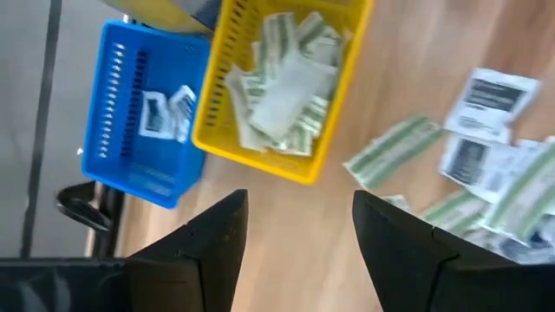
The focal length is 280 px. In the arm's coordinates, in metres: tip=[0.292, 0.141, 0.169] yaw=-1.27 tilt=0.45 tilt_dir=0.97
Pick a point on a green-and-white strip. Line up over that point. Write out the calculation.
Green-and-white strip: at (409, 138)
Going straight down, the gripper lands at: (341, 178)
Error right in the picture ≈ 0.060 m
Error up in the picture ≈ 0.037 m
Picture right, in the arm's axes = (cos(yaw), sin(yaw)) = (cos(-1.27), sin(-1.27)) = (0.296, -0.955)
Picture up, in the arm's axes = (-sin(yaw), cos(yaw)) = (0.955, 0.296)
Move = error right · picture right + error up · picture up = 0.060 · (0.296, -0.955) + 0.037 · (0.955, 0.296) = (0.053, -0.046) m
Goal = tip + move = (0.292, 0.141) + (0.053, -0.046) = (0.345, 0.095) m
Distance to move = √(0.053² + (-0.046)²) = 0.070 m
Lined up before moving (within 0.02 m)? 0.070 ≥ 0.02, so no
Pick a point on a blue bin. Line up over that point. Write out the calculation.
Blue bin: at (153, 60)
Going straight down, the gripper lands at: (341, 178)
Error right in the picture ≈ -0.198 m
Error up in the picture ≈ 0.126 m
Picture right, in the arm's axes = (cos(yaw), sin(yaw)) = (cos(-1.27), sin(-1.27)) = (0.296, -0.955)
Picture up, in the arm's axes = (-sin(yaw), cos(yaw)) = (0.955, 0.296)
Move = error right · picture right + error up · picture up = -0.198 · (0.296, -0.955) + 0.126 · (0.955, 0.296) = (0.062, 0.226) m
Goal = tip + move = (0.292, 0.141) + (0.062, 0.226) = (0.354, 0.367) m
Distance to move = √(0.062² + 0.226²) = 0.234 m
Lined up before moving (within 0.02 m)? 0.234 ≥ 0.02, so no
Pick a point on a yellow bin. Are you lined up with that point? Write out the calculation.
Yellow bin: at (345, 13)
Going straight down, the gripper lands at: (341, 178)
Error right in the picture ≈ 0.008 m
Error up in the picture ≈ 0.139 m
Picture right, in the arm's axes = (cos(yaw), sin(yaw)) = (cos(-1.27), sin(-1.27)) = (0.296, -0.955)
Picture up, in the arm's axes = (-sin(yaw), cos(yaw)) = (0.955, 0.296)
Move = error right · picture right + error up · picture up = 0.008 · (0.296, -0.955) + 0.139 · (0.955, 0.296) = (0.135, 0.034) m
Goal = tip + move = (0.292, 0.141) + (0.135, 0.034) = (0.427, 0.175) m
Distance to move = √(0.135² + 0.034²) = 0.139 m
Lined up (within 0.02 m)? 0.139 ≥ 0.02, so no
